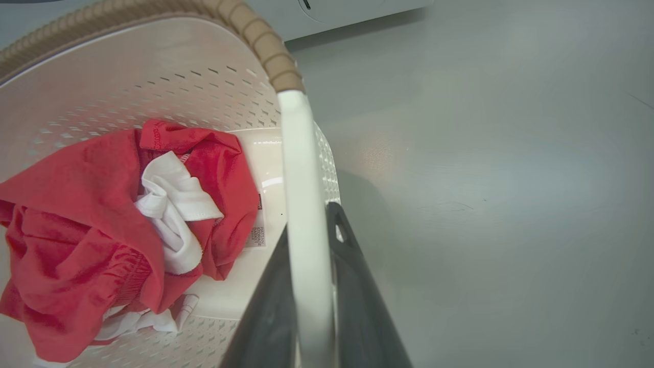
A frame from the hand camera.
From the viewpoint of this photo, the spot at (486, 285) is 19.7 centimetres away.
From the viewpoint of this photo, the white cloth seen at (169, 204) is 19.0 centimetres away.
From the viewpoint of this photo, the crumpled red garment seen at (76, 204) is 16.8 centimetres away.
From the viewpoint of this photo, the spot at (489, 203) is 19.9 centimetres away.
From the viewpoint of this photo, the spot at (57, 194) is 16.7 centimetres away.
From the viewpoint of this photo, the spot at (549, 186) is 18.7 centimetres away.
